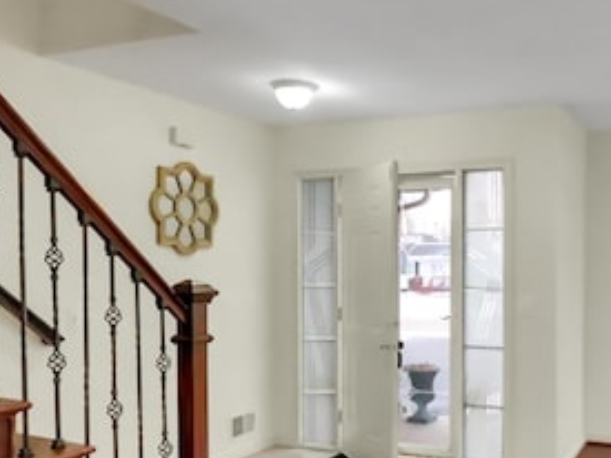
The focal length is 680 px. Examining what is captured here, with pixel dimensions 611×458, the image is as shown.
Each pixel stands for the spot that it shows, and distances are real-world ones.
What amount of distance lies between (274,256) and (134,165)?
1.37 m

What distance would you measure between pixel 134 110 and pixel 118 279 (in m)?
1.00

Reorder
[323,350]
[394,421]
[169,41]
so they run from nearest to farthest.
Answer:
[169,41] < [394,421] < [323,350]

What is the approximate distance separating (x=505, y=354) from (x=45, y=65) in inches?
123

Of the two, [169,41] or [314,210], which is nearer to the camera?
[169,41]

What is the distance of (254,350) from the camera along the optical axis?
16.8 feet

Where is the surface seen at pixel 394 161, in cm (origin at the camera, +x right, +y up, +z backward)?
(61, 44, -454)

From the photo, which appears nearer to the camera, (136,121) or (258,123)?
(136,121)

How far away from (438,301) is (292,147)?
180 centimetres

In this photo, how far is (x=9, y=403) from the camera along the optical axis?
220 cm

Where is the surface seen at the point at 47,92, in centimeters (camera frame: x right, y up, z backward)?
(-129, 68, -393)

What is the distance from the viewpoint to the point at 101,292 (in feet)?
13.5

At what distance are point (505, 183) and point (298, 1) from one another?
81.7 inches

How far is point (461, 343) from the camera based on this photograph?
14.8 feet

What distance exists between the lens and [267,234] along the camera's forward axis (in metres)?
5.31

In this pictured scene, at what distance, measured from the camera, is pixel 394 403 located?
4.27 meters

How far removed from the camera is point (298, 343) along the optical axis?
515 cm

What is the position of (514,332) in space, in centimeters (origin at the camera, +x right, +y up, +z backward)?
(138, -68, -428)

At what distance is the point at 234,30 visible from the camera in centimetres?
329

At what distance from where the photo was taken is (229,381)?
4866 millimetres

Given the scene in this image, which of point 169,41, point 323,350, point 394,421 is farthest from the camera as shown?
point 323,350

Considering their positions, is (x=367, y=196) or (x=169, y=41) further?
(x=367, y=196)

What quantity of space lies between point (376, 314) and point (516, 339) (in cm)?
95
